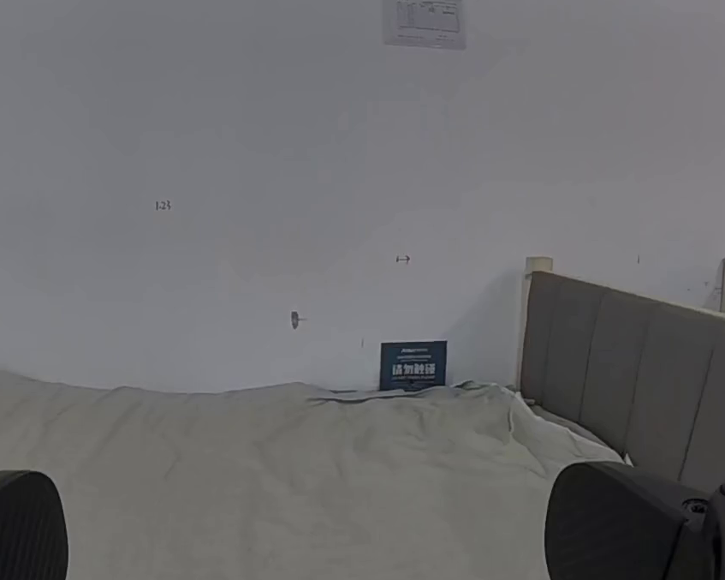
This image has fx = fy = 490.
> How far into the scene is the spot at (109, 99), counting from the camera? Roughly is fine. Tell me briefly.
The camera is 1069mm from the spot at (109, 99).
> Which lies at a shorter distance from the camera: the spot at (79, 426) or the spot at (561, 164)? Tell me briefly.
The spot at (79, 426), I think.
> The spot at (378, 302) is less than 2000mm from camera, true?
Yes.
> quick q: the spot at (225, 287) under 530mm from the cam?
No.
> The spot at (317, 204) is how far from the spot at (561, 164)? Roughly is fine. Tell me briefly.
It's about 685mm.
